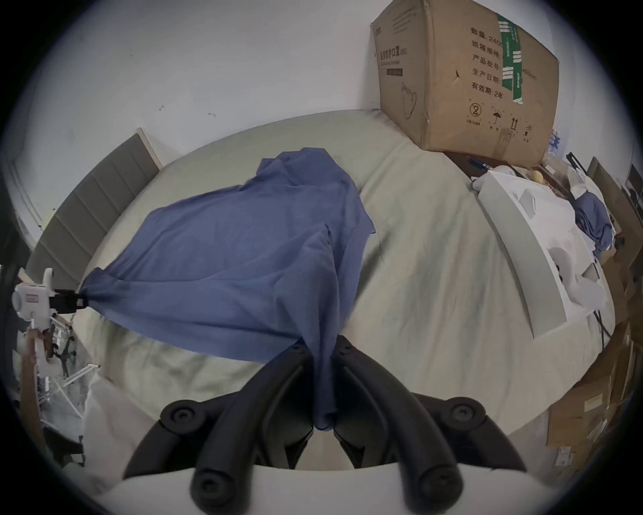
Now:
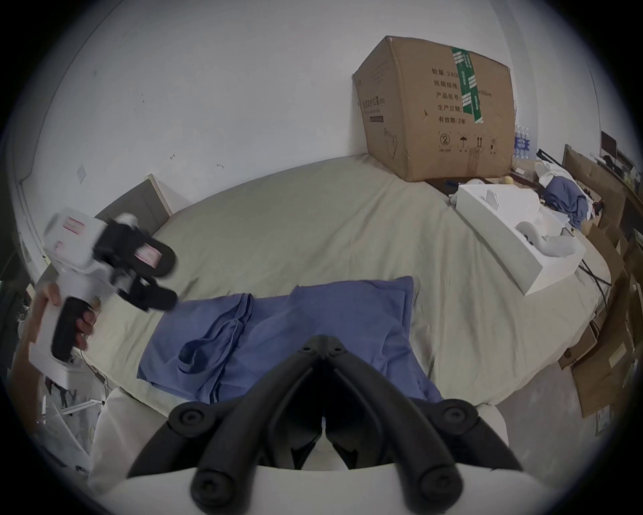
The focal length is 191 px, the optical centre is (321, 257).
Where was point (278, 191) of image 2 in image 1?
[269, 144]
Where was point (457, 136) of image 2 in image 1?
[490, 110]
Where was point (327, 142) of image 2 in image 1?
[333, 93]
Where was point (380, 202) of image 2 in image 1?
[385, 170]
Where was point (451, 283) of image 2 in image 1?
[457, 309]
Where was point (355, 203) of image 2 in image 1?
[353, 167]
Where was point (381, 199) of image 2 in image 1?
[388, 167]
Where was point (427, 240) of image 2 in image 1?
[438, 237]
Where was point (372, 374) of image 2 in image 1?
on the gripper
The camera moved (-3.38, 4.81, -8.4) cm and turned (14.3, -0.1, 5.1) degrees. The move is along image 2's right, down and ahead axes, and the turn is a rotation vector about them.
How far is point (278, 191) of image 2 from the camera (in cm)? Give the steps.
Same point in image 1: (269, 144)
Lens distortion: too large to triangulate
Depth ≈ 74.1 cm
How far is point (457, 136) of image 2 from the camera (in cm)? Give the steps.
Same point in image 1: (490, 110)
Lens distortion: too large to triangulate
Depth ≈ 44.3 cm
